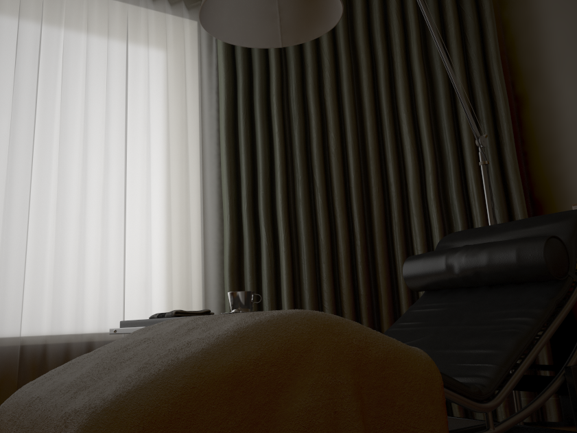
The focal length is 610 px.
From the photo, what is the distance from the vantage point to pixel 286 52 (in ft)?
10.8

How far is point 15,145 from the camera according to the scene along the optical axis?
2690mm

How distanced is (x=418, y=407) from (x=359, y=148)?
6.74 feet

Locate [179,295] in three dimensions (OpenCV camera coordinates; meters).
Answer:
(-0.55, 0.40, 3.08)

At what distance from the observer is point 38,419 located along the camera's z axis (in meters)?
1.13

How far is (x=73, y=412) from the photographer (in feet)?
3.37

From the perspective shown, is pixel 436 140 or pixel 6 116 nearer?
pixel 6 116

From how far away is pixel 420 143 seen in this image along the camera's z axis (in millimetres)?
3142

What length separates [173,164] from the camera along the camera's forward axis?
125 inches

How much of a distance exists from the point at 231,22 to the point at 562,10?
6.32 ft

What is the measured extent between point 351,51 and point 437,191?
0.92 meters

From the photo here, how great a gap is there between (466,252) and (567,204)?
4.18 ft

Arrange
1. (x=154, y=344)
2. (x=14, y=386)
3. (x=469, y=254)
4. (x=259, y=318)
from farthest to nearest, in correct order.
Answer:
1. (x=14, y=386)
2. (x=469, y=254)
3. (x=154, y=344)
4. (x=259, y=318)

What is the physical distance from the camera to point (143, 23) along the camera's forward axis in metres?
3.20

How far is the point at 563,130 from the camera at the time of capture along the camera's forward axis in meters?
3.02

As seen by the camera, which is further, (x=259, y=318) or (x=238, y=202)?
(x=238, y=202)

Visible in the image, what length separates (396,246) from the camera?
308cm

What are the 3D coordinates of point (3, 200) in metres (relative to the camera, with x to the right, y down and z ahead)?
(-1.27, -0.07, 2.65)

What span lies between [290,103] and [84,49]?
110 centimetres

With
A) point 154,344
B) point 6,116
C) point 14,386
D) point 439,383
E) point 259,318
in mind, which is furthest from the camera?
point 6,116

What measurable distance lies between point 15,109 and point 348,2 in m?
1.86

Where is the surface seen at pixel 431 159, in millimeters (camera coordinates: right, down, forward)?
(717, -288, 3064)

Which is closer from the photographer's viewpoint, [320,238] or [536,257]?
[536,257]
